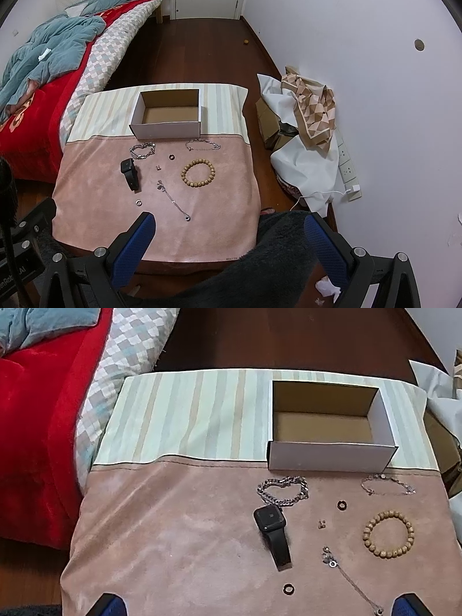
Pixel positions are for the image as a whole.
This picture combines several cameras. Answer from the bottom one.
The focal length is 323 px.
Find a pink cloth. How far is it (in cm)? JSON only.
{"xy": [176, 565], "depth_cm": 40.5}
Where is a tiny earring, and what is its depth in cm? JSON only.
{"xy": [321, 523], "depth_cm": 42.9}
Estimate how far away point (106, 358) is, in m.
0.56
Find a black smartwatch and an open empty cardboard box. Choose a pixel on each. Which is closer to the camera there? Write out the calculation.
Black smartwatch: pixel (273, 530), depth ≈ 38.3 cm
Open empty cardboard box: pixel (328, 431), depth ≈ 50.6 cm
Depths: 38.3 < 50.6
Answer: black smartwatch
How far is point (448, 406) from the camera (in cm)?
83.3
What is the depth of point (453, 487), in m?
0.82
